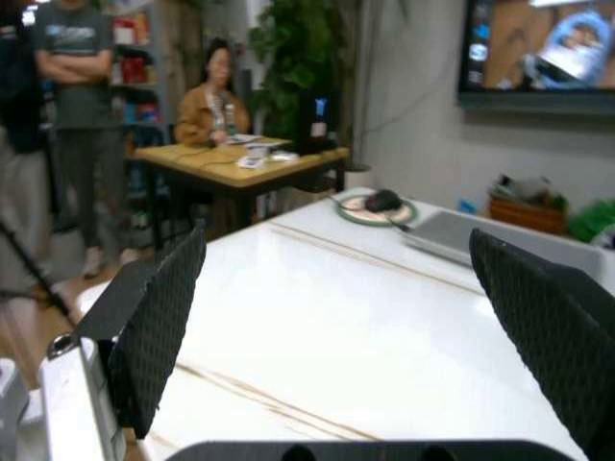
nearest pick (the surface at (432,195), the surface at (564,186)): The surface at (564,186)
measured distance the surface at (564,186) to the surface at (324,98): 1.49 meters
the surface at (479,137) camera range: 2.09 meters
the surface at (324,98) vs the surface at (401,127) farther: The surface at (401,127)
